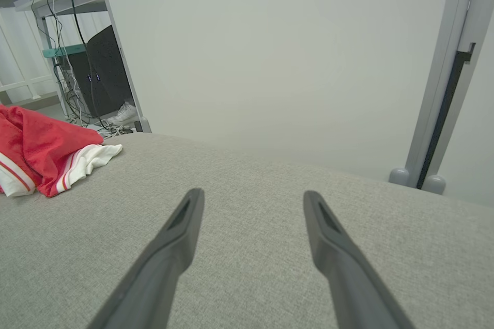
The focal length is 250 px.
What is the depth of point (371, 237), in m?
0.235
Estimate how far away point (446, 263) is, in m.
0.205
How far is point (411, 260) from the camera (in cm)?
20.9
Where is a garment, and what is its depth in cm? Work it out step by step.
Pixel: (30, 145)
Endpoints: (37, 191), (41, 114)
Span in pixels = √((41 - 37)² + (191 - 114)²) = 77 px
True span ≈ 11.6 cm
Distance from the camera = focal length × true span / span in pixels = 250 × 11.6 / 77 = 37.7 cm
